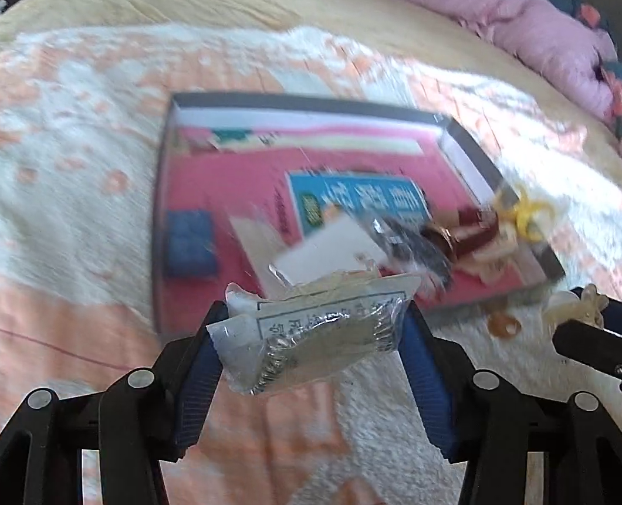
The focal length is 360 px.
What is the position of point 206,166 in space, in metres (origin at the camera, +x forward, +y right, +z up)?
(0.283, -0.086, 0.070)

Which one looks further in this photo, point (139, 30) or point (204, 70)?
point (139, 30)

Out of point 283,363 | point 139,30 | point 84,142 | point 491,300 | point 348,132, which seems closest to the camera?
point 283,363

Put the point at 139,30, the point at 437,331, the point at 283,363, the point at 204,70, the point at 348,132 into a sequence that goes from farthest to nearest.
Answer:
1. the point at 139,30
2. the point at 204,70
3. the point at 348,132
4. the point at 437,331
5. the point at 283,363

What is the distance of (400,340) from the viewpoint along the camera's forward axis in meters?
0.12

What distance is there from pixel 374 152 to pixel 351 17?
0.61 metres

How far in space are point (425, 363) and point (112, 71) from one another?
1.504ft

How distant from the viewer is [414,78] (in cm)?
47.4

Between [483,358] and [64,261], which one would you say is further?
[483,358]

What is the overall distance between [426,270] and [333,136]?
0.18 meters

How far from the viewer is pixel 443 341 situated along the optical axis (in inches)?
3.71

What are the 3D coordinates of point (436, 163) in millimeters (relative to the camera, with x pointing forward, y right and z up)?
(366, 136, 95)

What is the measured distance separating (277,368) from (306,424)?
8.8 cm

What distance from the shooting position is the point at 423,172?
34.8cm

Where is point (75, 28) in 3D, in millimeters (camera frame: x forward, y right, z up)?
(437, -413, 378)

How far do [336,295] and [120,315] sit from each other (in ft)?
0.48

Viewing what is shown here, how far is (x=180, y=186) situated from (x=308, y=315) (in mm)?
194

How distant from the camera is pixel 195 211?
8.67 inches

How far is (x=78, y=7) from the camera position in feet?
1.71

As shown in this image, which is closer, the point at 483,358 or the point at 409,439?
the point at 409,439

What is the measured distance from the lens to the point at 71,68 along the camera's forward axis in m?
0.34

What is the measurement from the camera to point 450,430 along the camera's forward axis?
6.7 centimetres

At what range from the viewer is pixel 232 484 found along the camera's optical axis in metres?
0.15
